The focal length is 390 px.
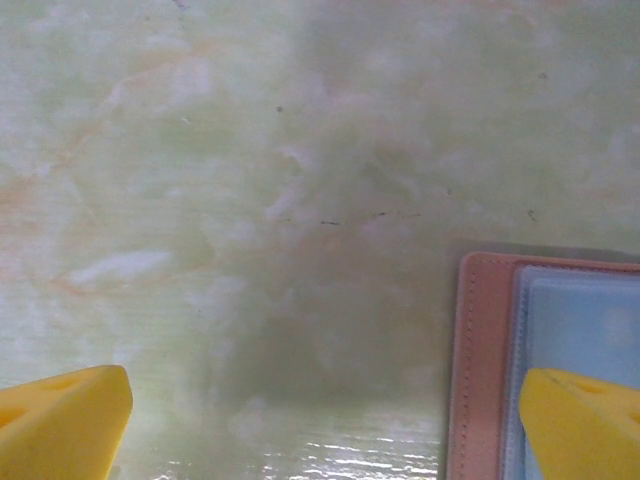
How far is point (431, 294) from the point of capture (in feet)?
0.416

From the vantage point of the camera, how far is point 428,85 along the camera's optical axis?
0.428ft

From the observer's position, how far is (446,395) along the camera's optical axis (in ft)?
0.411

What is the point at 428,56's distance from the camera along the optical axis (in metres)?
0.131

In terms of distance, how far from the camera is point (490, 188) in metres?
0.130

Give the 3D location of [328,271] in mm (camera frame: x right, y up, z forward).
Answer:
(3, -10, 125)

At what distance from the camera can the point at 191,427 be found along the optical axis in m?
0.120

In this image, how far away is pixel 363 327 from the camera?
125 millimetres

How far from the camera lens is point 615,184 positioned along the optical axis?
0.434 feet

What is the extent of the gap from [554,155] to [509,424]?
9.0 centimetres

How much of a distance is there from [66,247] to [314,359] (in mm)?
85

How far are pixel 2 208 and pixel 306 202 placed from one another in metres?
0.094

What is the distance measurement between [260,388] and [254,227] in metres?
0.050

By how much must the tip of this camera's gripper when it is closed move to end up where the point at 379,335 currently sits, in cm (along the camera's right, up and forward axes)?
(1.8, -0.1, 3.0)

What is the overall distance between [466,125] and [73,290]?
137mm

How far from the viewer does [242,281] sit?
0.405 ft

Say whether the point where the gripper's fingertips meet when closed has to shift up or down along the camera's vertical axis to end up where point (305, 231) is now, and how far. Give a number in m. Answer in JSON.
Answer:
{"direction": "up", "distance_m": 0.032}

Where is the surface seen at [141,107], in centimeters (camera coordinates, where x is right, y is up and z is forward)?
(-5.7, 4.2, 12.5)

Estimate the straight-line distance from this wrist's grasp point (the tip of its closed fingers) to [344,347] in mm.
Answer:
30

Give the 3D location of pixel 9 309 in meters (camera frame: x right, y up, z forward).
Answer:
(-0.095, -0.021, 0.119)

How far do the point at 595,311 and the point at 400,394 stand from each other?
0.070m

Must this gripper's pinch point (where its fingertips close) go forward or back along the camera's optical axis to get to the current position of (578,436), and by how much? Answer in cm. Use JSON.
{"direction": "back", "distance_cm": 2.1}
